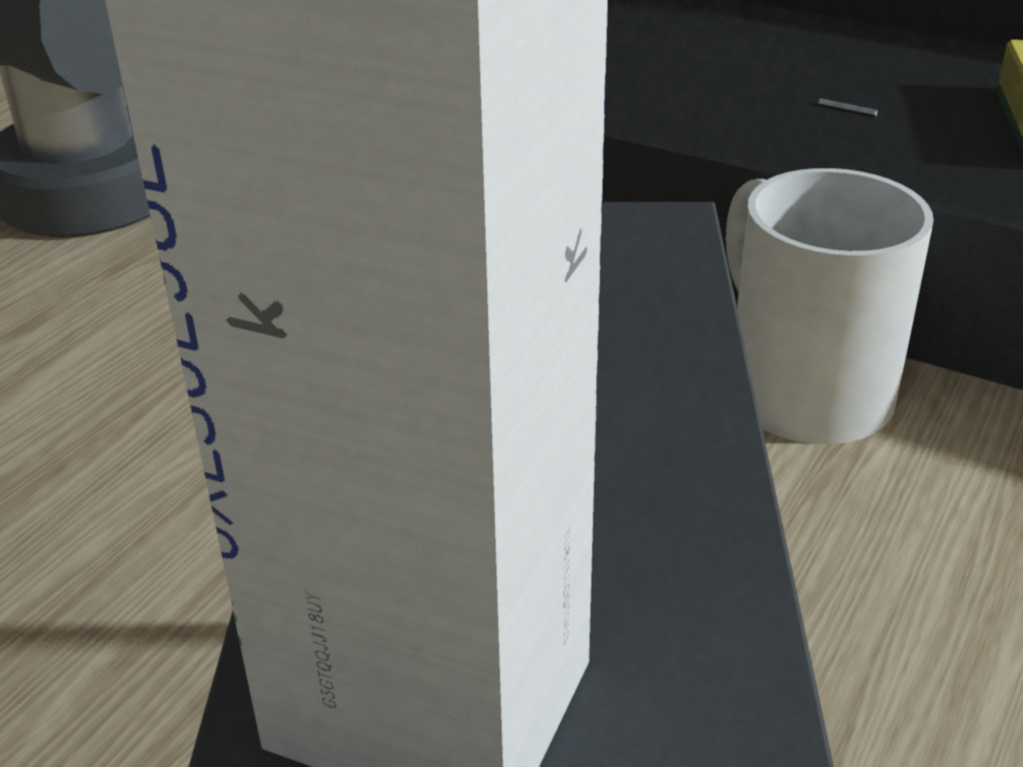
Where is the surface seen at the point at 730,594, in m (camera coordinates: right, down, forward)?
(0.042, 0.041, 0.244)

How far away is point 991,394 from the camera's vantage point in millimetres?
552

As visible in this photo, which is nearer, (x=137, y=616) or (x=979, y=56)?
(x=137, y=616)

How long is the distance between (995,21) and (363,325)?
823mm

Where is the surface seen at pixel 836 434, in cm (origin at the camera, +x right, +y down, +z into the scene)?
(13.4, 2.1, 52.3)

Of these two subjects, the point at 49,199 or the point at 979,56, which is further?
the point at 979,56

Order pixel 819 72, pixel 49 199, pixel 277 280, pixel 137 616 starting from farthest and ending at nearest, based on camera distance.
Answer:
pixel 819 72 → pixel 49 199 → pixel 137 616 → pixel 277 280

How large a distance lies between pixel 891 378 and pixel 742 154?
25.7 cm

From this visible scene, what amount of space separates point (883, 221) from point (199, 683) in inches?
12.84

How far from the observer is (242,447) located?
0.567 feet

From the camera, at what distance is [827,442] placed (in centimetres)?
52.5

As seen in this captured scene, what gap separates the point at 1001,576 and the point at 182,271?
15.15 inches

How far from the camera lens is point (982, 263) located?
532mm

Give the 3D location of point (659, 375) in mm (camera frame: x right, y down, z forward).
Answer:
(35, -2, 303)

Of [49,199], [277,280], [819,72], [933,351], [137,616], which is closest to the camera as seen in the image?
[277,280]

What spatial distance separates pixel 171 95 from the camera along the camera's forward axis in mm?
143

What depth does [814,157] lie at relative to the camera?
2.405ft

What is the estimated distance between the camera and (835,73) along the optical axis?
83.1cm

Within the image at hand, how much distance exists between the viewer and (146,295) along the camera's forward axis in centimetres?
62.9

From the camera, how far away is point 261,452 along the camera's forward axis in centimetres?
17.2

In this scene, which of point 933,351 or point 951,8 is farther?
point 951,8

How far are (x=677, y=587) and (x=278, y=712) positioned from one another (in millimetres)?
82

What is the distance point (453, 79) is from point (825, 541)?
1.258 feet
